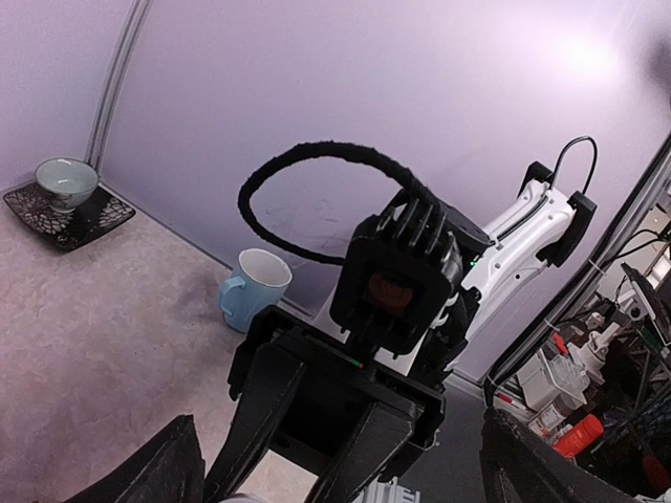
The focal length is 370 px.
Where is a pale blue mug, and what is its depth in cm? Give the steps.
Position in the image: (259, 280)
Opposite edges: (230, 326), (273, 254)
Span in pixels = √((273 − 230)² + (326 − 254)²) = 84 px
Real span ≈ 12.7 cm
Distance from the camera = focal length × real span ÷ span in pixels = 370 × 12.7 ÷ 84 = 55.9 cm
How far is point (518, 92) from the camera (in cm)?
51.6
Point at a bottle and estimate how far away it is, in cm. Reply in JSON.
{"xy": [588, 430], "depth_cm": 55.1}
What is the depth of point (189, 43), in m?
0.59
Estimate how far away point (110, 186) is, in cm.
75.3
